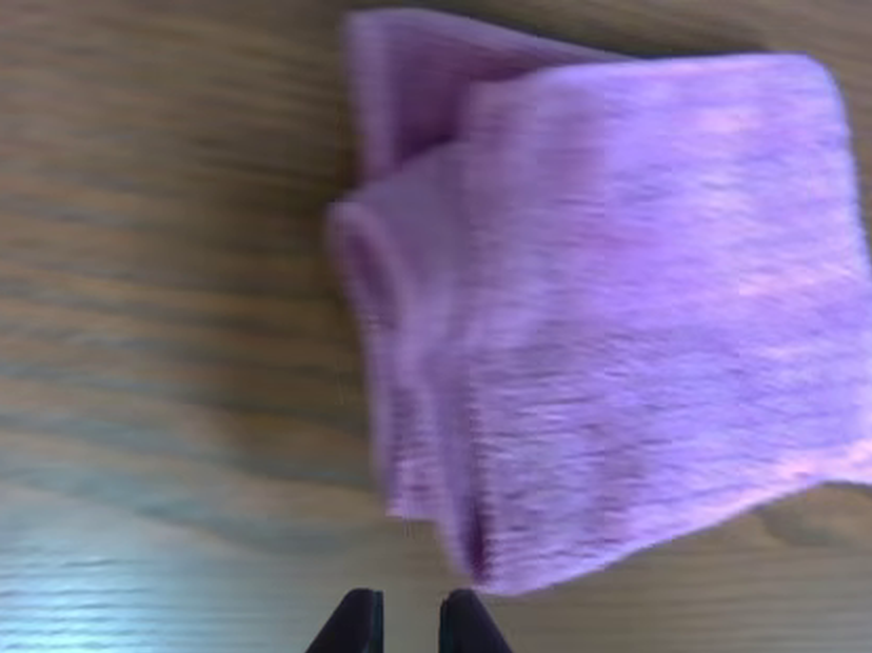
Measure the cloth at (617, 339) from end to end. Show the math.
Real size ≈ 13.0 cm
Opposite edges: (563, 45), (655, 542)
Apparent size = √((655 − 563)² + (542 − 45)²) = 505 px
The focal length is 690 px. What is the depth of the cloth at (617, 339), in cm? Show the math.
Distance = focal length × real size / apparent size = 690 × 13.0 / 505 = 17.8 cm
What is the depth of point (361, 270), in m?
0.16
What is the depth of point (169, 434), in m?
0.18
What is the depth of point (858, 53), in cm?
23.5
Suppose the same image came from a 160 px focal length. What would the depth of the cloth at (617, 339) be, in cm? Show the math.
Distance = focal length × real size / apparent size = 160 × 13.0 / 505 = 4.1 cm
